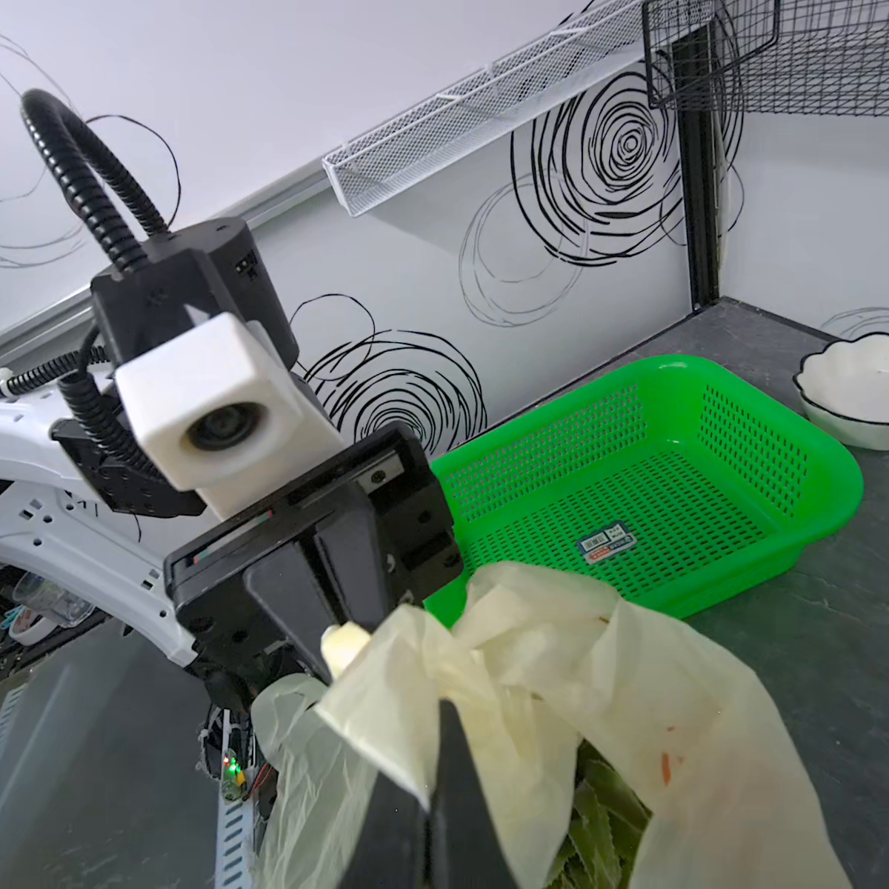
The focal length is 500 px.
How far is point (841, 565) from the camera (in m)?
0.429
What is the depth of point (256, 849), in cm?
44.2
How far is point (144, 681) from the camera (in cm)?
65.1
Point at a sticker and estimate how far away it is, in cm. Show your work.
Location: (606, 538)
Edges: (581, 556), (630, 531)
Apparent span = √((630 − 581)² + (556 − 531)²) = 55 px
Actual span ≈ 5.8 cm
Distance from the camera = focal length × actual span / apparent span = 500 × 5.8 / 55 = 52.7 cm
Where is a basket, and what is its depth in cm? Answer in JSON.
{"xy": [821, 493], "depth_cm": 40.4}
